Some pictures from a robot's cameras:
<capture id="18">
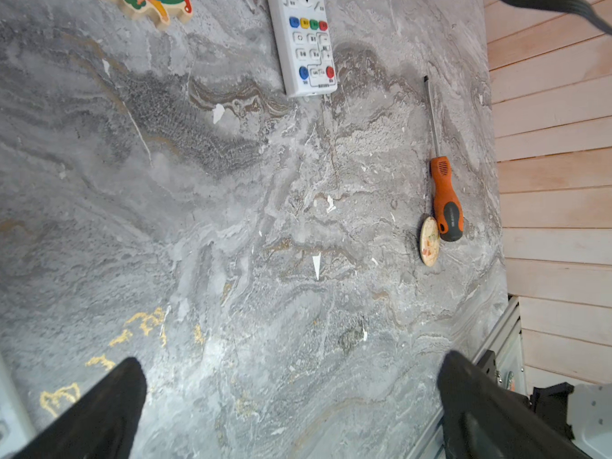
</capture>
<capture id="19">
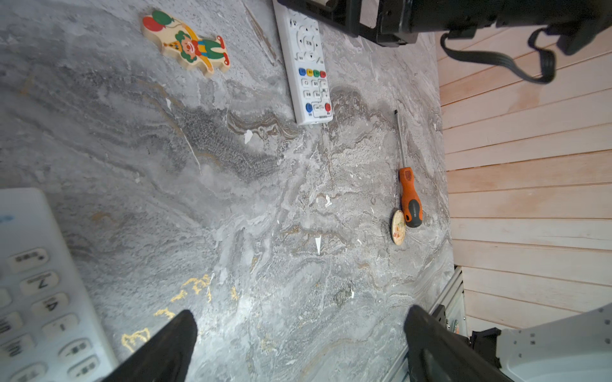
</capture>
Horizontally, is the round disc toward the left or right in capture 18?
Right
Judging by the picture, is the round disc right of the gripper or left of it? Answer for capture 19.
Right
